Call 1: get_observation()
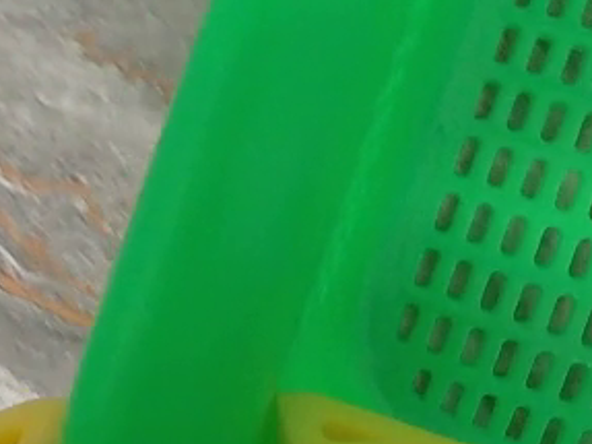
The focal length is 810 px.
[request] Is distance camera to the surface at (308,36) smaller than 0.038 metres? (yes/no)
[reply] no
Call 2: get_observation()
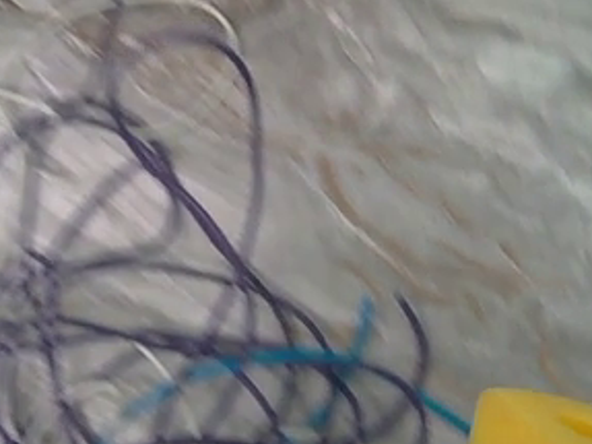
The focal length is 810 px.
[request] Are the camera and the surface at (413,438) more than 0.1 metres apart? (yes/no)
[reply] yes
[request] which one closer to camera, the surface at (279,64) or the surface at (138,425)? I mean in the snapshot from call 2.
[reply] the surface at (138,425)
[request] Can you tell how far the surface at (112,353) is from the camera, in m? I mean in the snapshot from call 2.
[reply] 0.220 metres
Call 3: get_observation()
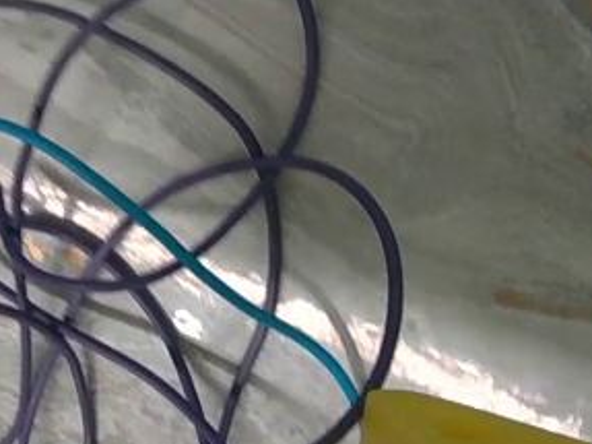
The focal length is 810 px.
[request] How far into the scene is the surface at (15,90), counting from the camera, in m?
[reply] 0.124 metres
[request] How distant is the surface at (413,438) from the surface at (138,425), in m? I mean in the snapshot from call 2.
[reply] 0.068 metres
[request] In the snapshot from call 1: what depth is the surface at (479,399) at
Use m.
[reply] 0.162 metres
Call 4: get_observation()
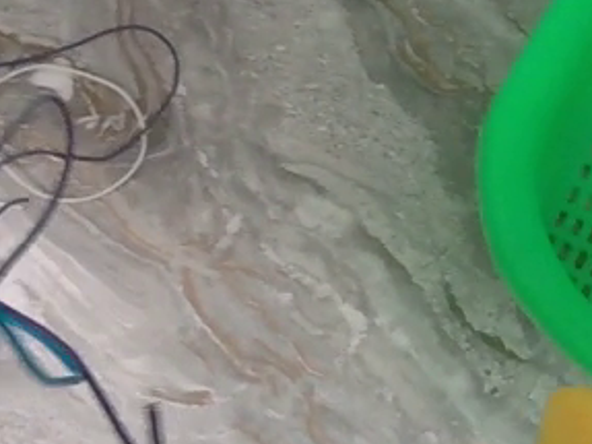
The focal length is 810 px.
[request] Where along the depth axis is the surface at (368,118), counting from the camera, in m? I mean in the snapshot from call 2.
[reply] 0.236 metres
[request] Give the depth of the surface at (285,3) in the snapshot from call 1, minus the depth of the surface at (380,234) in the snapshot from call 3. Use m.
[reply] -0.046 metres
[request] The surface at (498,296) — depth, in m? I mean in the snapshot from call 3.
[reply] 0.119 metres
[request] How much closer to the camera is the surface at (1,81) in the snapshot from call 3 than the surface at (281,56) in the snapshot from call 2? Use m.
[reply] 0.124 metres
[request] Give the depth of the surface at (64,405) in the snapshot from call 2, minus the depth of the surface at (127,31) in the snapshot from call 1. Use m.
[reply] 0.054 metres
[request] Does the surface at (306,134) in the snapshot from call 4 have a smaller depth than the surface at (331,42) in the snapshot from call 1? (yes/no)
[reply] no
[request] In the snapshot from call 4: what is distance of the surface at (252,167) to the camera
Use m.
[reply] 0.344 metres
